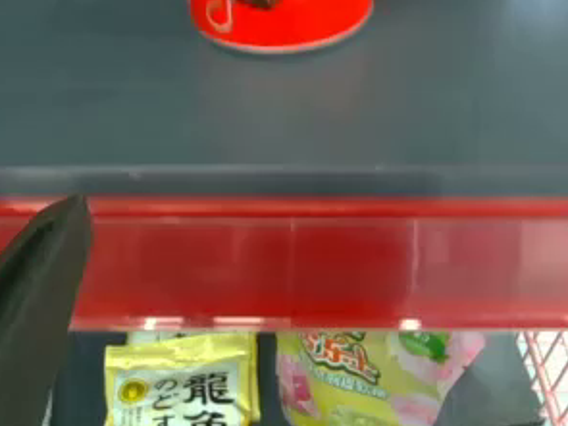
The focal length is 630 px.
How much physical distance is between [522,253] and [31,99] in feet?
0.465

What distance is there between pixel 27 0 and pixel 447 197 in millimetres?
171

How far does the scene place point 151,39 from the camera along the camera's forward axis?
0.206 metres

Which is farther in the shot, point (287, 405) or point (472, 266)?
point (287, 405)

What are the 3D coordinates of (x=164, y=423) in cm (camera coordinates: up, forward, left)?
(-17.3, 51.0, 9.8)

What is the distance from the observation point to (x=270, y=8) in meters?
0.191

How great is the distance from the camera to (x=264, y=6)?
0.627 feet

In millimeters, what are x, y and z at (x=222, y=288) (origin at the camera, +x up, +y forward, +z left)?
(-20, 165, 16)

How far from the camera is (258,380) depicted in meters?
0.560

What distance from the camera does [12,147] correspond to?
16.5 cm

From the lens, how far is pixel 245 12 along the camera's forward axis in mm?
194

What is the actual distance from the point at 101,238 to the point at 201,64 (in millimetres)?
65

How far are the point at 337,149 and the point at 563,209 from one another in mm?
57

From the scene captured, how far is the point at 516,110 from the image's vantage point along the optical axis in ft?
0.553

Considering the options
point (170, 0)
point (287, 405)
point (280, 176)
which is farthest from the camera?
point (287, 405)

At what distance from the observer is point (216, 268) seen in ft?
0.533

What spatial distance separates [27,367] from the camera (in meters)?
0.094

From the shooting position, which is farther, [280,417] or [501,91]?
[280,417]

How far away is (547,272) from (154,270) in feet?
0.334

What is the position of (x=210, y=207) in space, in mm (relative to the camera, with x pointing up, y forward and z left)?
(1, 157, 18)

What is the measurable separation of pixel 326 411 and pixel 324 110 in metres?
0.348

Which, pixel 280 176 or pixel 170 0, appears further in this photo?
pixel 170 0

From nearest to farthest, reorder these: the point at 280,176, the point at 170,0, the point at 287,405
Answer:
the point at 280,176 < the point at 170,0 < the point at 287,405
